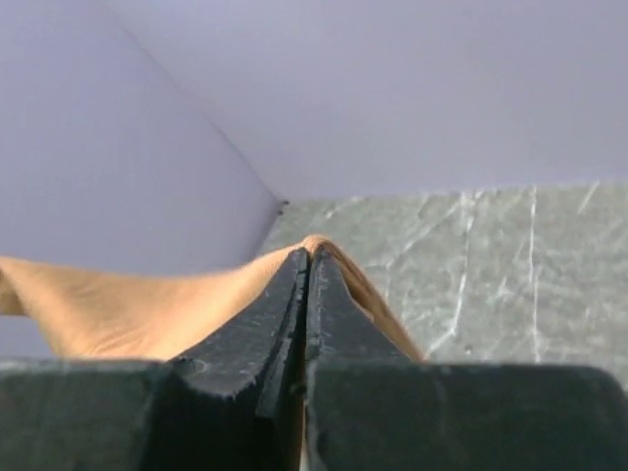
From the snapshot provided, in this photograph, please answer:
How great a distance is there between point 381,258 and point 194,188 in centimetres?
40.0

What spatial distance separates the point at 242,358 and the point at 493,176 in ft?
2.822

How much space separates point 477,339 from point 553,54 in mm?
377

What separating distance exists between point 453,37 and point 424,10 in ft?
0.171

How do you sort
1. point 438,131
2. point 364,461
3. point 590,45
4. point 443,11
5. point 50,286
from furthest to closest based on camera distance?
1. point 438,131
2. point 443,11
3. point 590,45
4. point 50,286
5. point 364,461

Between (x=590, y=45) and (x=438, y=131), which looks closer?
(x=590, y=45)

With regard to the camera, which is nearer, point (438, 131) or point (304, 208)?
point (438, 131)

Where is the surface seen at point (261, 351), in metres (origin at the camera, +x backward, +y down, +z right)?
(-0.082, 0.017, -0.007)

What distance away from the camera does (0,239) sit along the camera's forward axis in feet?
2.745

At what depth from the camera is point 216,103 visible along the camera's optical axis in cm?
104.1

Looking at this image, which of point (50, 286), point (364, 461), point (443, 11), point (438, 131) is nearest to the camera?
point (364, 461)

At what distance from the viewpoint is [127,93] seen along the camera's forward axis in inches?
38.47

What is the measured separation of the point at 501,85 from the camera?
0.722 meters

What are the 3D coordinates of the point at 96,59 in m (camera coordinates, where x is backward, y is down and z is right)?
(-0.932, -0.299, -0.370)

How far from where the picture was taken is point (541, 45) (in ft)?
2.122

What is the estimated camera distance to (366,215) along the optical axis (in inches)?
40.54

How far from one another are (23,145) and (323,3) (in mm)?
509

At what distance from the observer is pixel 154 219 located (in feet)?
3.357

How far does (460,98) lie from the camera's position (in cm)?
76.8

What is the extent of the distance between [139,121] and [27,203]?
0.791 feet

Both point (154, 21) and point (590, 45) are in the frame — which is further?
point (154, 21)

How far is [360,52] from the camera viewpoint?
777mm

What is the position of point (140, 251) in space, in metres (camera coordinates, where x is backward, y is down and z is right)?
(-1.005, 0.028, -0.310)
